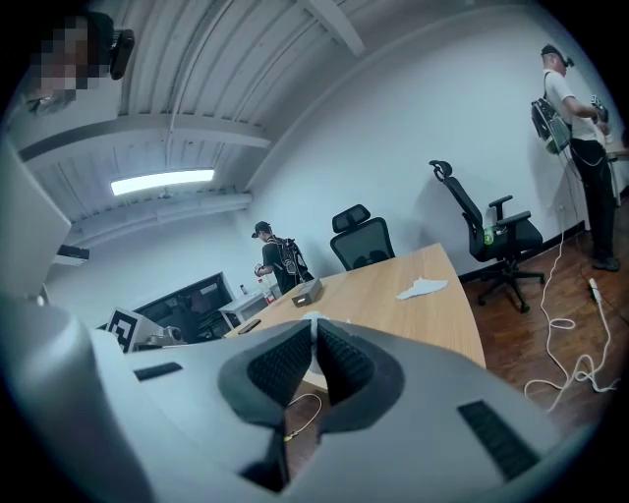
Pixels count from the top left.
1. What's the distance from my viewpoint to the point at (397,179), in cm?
I'd say 132.4 cm.
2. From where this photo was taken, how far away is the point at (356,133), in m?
It's roughly 1.378 m from the lens.
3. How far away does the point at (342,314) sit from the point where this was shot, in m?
I'd say 0.541 m.
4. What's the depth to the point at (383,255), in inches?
About 47.1 in from the camera.
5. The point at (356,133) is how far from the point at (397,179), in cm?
I'd say 69.4 cm.
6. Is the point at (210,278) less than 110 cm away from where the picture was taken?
no
